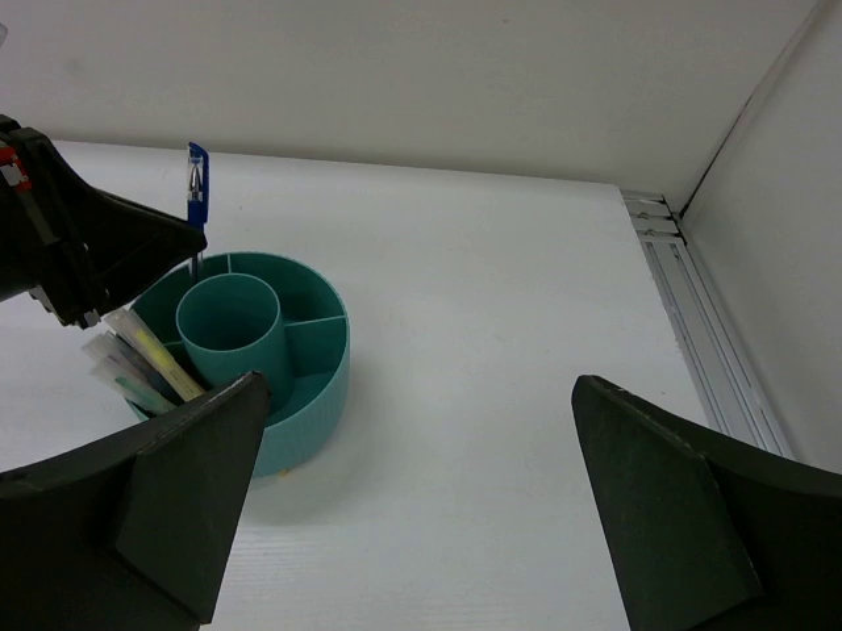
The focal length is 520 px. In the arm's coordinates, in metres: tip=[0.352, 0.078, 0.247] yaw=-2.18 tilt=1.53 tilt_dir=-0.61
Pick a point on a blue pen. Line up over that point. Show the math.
Blue pen: at (195, 182)
Spot straight below the gripper: (382, 576)
Error right in the image ≈ -0.135 m
Error up in the image ≈ 0.194 m
Image right, in the arm's axes = (cos(yaw), sin(yaw)) = (cos(-2.18), sin(-2.18)) = (-0.572, -0.820)
Image up, in the arm's axes = (-sin(yaw), cos(yaw)) = (0.820, -0.572)
Move = error right × image right + error up × image up = -0.135 × (-0.572, -0.820) + 0.194 × (0.820, -0.572) = (0.236, 0.000) m
New position = tip + move = (0.352, 0.078) + (0.236, 0.000) = (0.588, 0.078) m
Distance to move = √(0.236² + 0.000²) = 0.236 m
Lined up before the move (within 0.02 m)? 0.236 ≥ 0.02, so no
